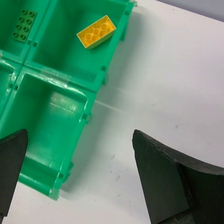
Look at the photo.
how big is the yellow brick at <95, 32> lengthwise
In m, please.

0.064

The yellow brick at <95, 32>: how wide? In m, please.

0.036

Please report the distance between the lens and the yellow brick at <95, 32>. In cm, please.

32.7

